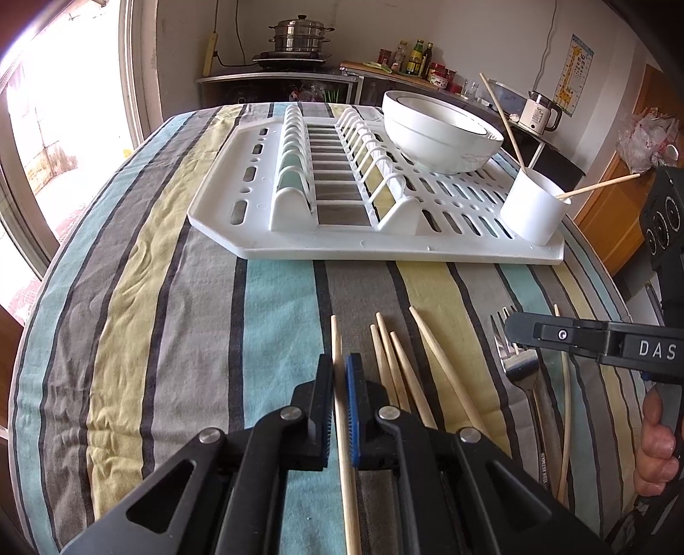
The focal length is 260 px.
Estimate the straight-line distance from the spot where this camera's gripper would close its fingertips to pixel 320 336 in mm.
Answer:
19

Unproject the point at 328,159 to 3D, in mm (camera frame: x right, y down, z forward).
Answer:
(-10, -144, 256)

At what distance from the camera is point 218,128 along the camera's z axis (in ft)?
1.008

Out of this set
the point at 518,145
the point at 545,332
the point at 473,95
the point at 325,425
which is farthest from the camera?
the point at 518,145

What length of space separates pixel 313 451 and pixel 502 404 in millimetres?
128

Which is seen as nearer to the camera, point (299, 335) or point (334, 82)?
point (299, 335)

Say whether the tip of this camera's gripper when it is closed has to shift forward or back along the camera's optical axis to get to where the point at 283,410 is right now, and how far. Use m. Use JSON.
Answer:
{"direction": "back", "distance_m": 0.051}

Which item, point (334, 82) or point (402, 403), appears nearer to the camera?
point (402, 403)

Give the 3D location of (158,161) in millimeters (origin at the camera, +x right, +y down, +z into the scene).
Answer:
(-228, -168, 245)

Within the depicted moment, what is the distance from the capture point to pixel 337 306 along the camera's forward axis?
0.512ft

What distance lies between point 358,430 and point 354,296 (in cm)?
9.7

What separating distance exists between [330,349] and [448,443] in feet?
0.274

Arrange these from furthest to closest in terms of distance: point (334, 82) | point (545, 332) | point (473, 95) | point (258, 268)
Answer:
1. point (473, 95)
2. point (334, 82)
3. point (258, 268)
4. point (545, 332)

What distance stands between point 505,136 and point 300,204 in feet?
5.652

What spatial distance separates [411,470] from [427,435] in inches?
0.58

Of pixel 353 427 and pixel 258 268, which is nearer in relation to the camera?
pixel 353 427

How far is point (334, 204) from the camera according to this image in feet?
0.672

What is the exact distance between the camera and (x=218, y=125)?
0.314 meters

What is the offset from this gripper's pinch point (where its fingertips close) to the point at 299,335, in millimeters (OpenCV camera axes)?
(-21, -12, 11)

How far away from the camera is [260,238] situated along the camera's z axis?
16.4 cm

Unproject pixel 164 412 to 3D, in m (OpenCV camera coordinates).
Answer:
(-0.089, 0.061, 0.104)

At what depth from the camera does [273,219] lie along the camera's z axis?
164mm

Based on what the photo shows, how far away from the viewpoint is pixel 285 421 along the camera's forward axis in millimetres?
74

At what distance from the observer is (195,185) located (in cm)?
21.6

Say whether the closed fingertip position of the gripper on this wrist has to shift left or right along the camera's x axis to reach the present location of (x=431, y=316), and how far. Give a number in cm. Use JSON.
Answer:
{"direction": "right", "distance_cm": 6.0}

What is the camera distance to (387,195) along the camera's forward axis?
210mm

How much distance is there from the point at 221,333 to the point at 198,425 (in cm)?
5.3
